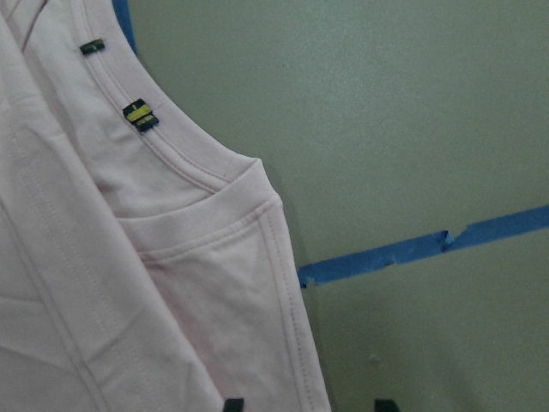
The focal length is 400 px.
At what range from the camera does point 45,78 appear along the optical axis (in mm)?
205

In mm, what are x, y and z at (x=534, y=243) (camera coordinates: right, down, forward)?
(118, 18, 180)

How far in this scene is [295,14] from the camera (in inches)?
8.37

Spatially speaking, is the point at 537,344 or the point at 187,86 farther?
the point at 187,86

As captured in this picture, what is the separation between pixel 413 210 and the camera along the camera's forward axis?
0.185 metres

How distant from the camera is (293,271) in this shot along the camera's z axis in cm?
18.0

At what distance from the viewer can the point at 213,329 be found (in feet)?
0.569

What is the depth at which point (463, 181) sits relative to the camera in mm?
187

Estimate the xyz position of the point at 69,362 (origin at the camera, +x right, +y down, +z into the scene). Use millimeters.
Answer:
(-89, 68, 171)

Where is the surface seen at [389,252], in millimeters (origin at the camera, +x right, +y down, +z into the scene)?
(52, 22, 181)

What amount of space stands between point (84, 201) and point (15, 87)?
0.247 feet

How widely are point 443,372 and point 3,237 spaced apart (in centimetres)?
20.7

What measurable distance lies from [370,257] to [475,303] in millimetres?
50

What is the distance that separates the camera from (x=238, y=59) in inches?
8.12

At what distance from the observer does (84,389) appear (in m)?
0.168

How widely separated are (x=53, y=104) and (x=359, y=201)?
0.528 ft

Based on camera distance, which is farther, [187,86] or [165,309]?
[187,86]

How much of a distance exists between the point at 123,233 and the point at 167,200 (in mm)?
25

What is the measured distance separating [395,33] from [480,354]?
0.527 ft

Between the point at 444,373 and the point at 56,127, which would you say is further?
the point at 56,127

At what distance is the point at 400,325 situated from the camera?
0.173 m
